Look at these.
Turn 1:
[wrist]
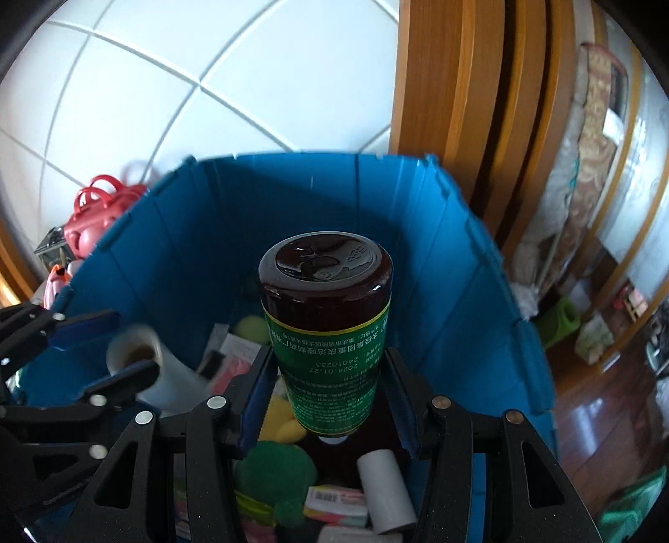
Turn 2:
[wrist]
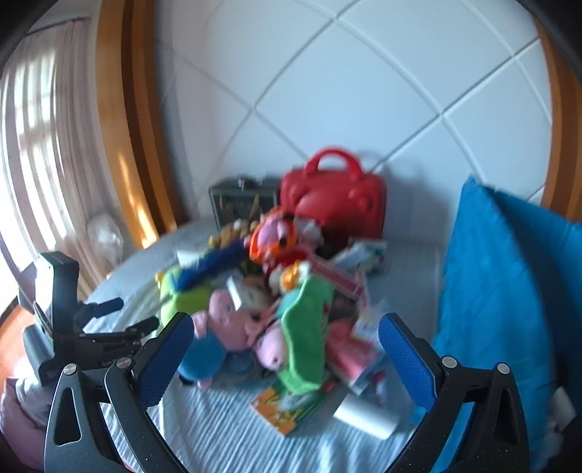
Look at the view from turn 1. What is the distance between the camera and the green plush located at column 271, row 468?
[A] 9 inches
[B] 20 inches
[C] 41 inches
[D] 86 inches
[A] 9 inches
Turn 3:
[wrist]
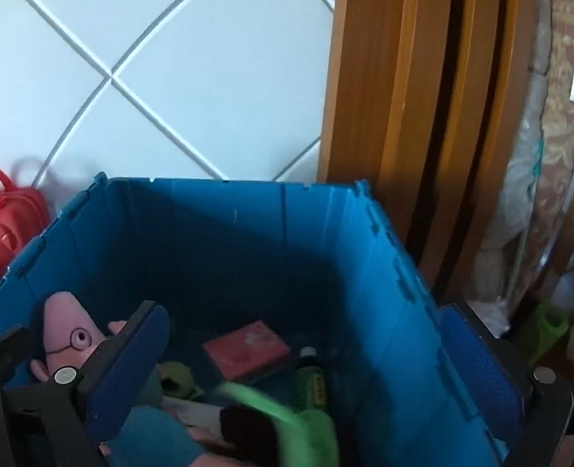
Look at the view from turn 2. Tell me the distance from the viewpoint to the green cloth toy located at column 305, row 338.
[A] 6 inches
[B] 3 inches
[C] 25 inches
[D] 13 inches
[D] 13 inches
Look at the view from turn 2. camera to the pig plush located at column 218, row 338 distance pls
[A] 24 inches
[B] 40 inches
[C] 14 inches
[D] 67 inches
[C] 14 inches
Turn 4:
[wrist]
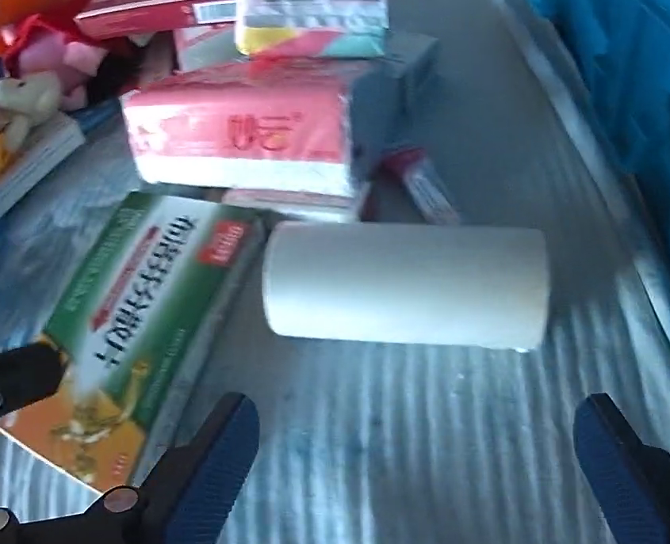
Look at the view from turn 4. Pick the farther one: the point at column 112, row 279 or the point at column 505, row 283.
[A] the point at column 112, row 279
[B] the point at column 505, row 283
[A] the point at column 112, row 279
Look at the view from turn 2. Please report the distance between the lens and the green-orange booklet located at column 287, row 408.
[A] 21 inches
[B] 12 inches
[B] 12 inches
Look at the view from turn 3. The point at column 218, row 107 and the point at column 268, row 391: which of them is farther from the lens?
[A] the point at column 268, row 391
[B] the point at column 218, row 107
[B] the point at column 218, row 107
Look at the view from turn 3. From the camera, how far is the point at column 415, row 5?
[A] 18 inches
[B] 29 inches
[A] 18 inches
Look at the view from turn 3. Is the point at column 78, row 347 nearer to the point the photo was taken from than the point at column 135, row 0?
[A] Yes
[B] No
[A] Yes
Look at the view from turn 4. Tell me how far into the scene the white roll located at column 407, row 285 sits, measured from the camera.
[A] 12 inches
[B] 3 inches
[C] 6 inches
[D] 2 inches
[C] 6 inches
